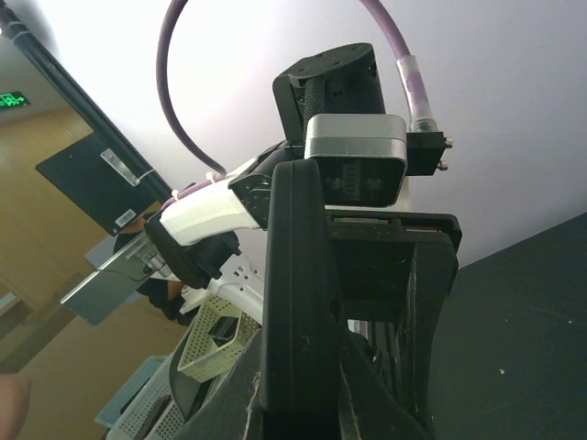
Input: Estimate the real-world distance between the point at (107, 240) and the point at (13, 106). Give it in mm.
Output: approximately 1525 mm
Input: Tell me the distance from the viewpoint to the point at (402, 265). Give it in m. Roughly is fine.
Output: approximately 0.19 m
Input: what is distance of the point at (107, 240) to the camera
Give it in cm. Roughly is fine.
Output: approximately 360 cm
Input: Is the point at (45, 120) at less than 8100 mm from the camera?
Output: yes
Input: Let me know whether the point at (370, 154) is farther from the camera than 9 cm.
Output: yes
